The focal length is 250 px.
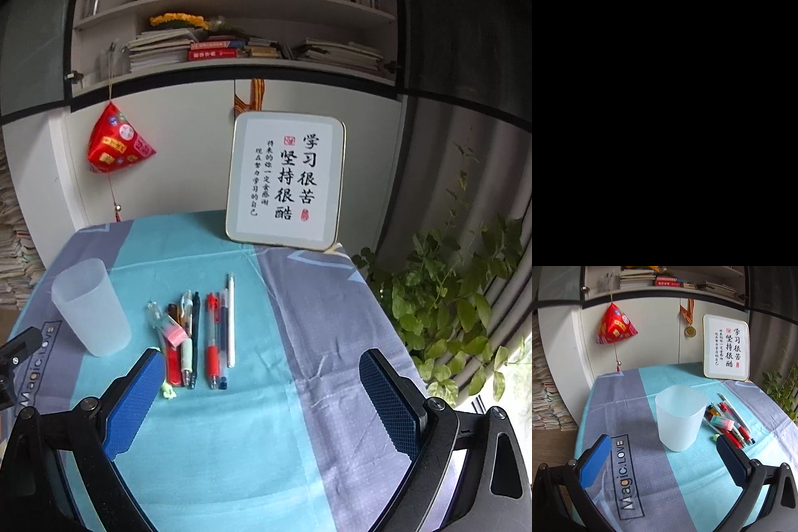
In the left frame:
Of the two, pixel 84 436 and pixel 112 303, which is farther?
pixel 112 303

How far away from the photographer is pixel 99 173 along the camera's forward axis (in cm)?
61.4

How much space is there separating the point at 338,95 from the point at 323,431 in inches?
30.55

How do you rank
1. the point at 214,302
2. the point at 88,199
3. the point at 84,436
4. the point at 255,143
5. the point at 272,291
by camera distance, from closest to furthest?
the point at 84,436
the point at 214,302
the point at 272,291
the point at 255,143
the point at 88,199

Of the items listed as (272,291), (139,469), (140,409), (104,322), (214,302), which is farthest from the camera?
(272,291)

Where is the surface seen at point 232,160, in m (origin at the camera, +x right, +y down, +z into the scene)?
(-0.057, -0.186, 0.415)

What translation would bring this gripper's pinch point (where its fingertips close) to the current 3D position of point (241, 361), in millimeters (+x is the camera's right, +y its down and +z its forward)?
(-27, 60, 133)

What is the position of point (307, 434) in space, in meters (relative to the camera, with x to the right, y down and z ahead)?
(0.039, 0.155, 0.193)

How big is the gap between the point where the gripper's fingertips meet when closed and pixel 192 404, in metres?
0.145

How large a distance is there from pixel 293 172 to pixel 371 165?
0.482m

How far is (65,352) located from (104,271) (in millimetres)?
142

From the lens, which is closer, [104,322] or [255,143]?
[104,322]

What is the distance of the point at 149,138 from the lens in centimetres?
58.9

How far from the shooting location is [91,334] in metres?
0.220

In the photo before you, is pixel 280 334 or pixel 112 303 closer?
pixel 112 303

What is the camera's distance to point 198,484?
0.149 m

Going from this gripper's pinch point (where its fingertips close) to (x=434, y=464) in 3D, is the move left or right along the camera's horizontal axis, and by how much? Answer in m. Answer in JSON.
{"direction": "right", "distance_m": 0.044}

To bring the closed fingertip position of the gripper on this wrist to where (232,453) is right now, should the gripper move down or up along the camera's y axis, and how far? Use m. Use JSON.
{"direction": "down", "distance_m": 0.121}

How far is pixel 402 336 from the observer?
51.7 cm

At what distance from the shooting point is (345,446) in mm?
181

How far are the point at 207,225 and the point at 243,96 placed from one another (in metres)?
0.388

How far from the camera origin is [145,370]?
0.090 m

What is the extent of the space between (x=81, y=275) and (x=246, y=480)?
0.897ft

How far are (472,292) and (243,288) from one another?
1.712ft

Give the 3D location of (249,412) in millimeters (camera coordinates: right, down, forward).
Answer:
(-16, 139, 210)

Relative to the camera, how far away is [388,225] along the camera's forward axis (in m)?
0.913

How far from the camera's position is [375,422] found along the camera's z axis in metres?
0.197
